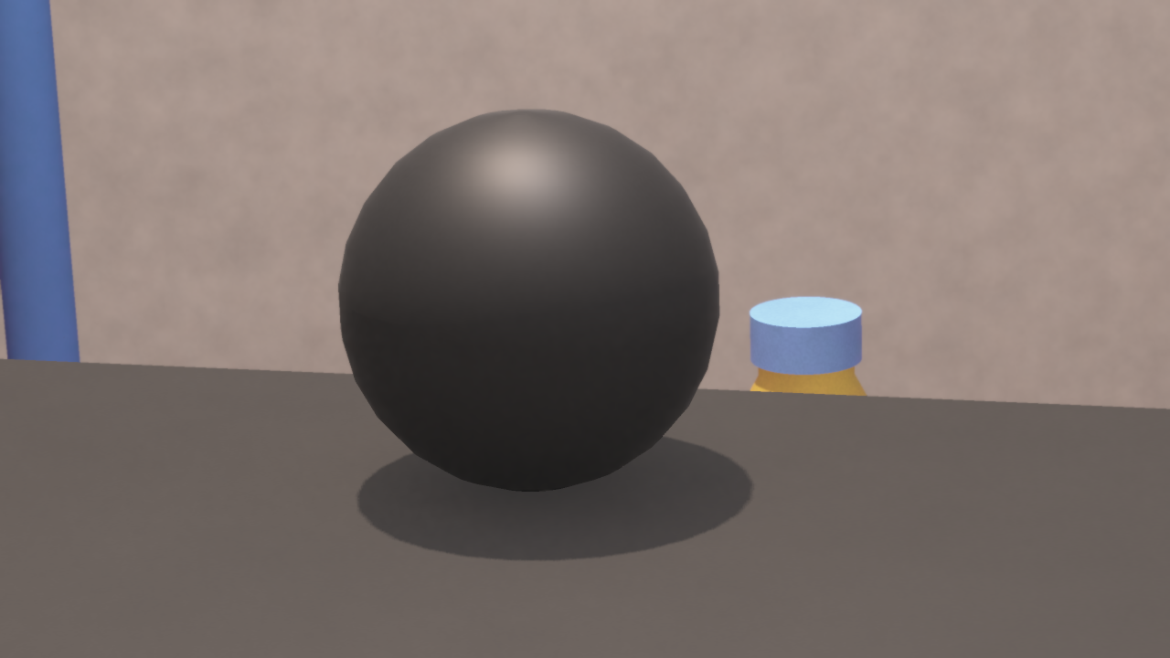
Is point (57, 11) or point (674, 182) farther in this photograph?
point (57, 11)

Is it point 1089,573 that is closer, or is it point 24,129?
point 1089,573

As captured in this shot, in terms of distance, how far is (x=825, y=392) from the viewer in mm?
797

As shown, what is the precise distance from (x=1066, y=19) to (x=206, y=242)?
3.218ft

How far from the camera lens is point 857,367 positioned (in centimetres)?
336.4

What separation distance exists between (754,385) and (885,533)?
1.009 ft

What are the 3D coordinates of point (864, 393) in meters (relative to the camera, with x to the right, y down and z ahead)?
(0.075, 0.017, 0.807)

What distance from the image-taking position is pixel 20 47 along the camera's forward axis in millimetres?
806

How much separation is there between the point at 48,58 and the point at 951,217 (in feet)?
8.399

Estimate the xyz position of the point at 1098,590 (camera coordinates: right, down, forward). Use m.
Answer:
(0.081, 0.041, 0.473)

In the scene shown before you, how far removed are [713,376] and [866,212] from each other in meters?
0.254

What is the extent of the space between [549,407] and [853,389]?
315 mm

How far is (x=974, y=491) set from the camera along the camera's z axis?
1.708 ft

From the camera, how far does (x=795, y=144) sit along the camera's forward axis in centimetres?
329.6

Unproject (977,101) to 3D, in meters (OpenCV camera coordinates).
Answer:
(0.429, -0.248, 3.275)

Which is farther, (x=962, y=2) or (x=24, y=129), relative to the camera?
(x=962, y=2)

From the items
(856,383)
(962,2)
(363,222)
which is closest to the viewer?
(363,222)

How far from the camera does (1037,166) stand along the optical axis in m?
3.292

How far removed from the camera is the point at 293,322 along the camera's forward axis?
337.5 centimetres

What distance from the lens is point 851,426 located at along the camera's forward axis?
55.8cm

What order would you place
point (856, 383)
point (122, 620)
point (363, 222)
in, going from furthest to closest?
1. point (856, 383)
2. point (363, 222)
3. point (122, 620)

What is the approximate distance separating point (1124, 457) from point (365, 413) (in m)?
0.144

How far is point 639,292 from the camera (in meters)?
0.497
